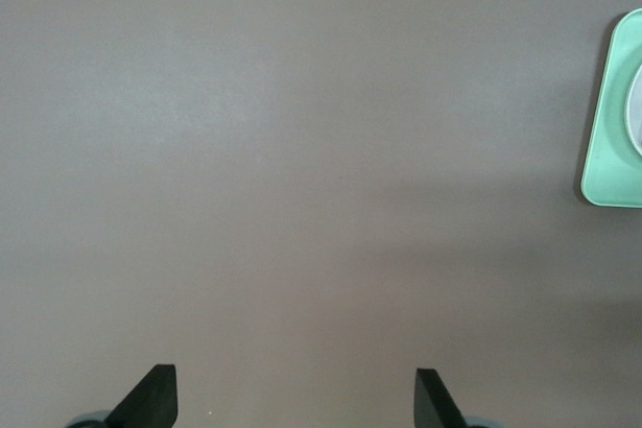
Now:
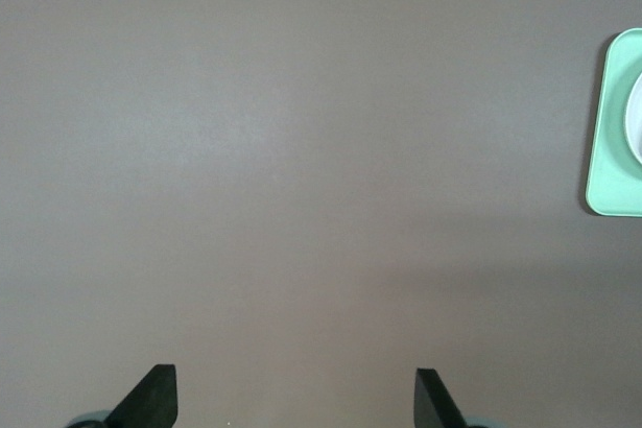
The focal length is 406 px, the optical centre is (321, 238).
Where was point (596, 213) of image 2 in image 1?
[590, 203]
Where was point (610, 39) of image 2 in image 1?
[617, 18]
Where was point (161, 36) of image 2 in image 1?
out of view
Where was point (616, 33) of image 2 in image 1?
[624, 12]
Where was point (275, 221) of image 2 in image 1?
[258, 206]
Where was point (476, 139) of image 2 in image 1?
[472, 123]
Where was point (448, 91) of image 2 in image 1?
[445, 70]
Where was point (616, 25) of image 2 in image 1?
[624, 3]
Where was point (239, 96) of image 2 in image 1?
[220, 70]
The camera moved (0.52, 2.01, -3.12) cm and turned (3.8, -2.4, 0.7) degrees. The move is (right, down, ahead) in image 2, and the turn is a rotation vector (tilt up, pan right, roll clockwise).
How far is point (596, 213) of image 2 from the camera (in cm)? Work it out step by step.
In image 1: (590, 203)
Lens distortion: small
Without the rotation = (590, 203) rotated by (-3.8, 2.4, -0.7) degrees = (614, 226)
Disparity in x = 614 - 596 = 18 px
Pixels from centre = 614 - 321 = 293 px
Depth = (focal length * move right - pixels from centre * move ahead) / disparity = (406 * 0.52 - 293 * (-3.12)) / 18 = (211.12 - (-914.16)) / 18 = 1125.28 / 18 = 62.5 cm
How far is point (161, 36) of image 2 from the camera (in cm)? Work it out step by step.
In image 1: out of view, so can't triangulate
Estimated depth ~ 59.7 cm
